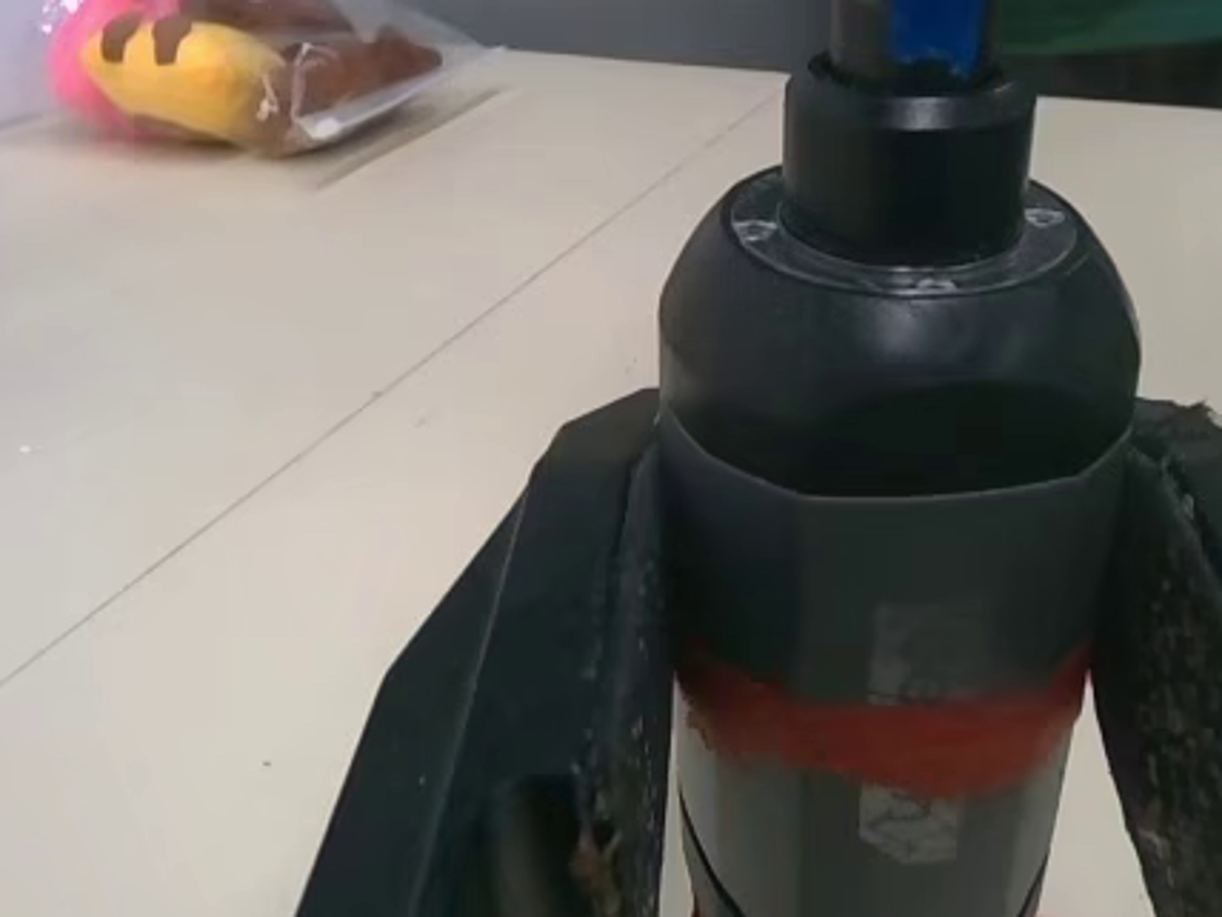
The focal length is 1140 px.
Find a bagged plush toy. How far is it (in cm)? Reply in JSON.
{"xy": [244, 58], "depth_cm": 56.3}
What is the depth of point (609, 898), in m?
0.062
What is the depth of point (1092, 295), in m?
0.073
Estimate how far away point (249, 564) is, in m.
0.280
